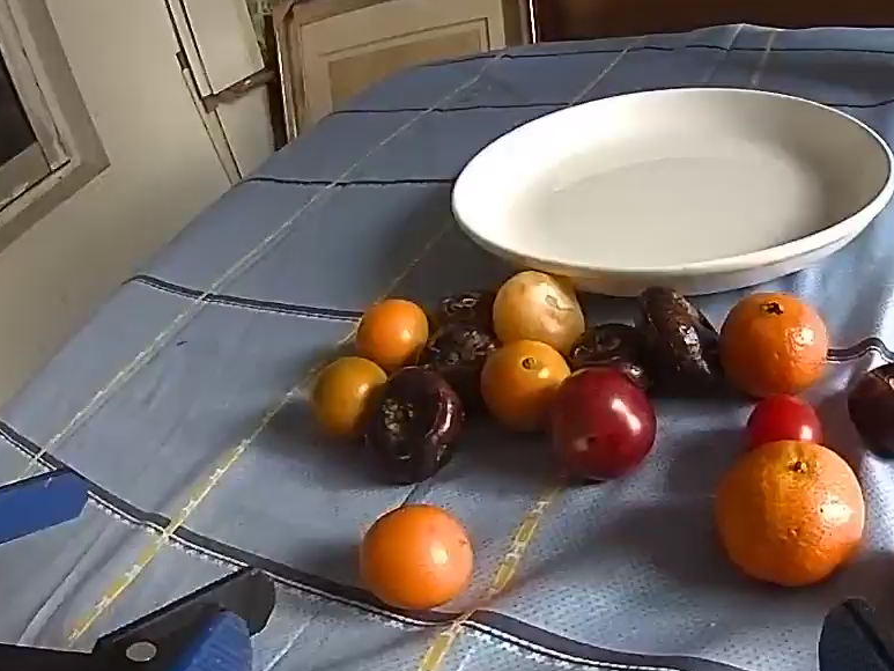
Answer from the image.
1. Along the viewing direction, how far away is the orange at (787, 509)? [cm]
19.9 cm
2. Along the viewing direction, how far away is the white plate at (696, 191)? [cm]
41.9 cm
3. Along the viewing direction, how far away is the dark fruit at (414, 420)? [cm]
28.0 cm
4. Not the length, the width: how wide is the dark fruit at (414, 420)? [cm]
4.2 cm
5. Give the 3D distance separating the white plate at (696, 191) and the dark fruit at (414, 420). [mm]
245 mm
